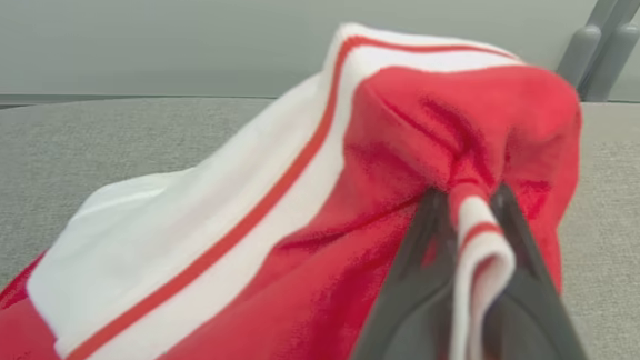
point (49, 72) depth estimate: 757 millimetres
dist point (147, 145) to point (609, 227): 331 millimetres
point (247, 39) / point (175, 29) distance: 82 millimetres
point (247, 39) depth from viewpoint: 707 millimetres
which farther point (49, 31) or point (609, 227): point (49, 31)
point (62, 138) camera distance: 418 millimetres
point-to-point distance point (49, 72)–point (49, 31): 70 millimetres
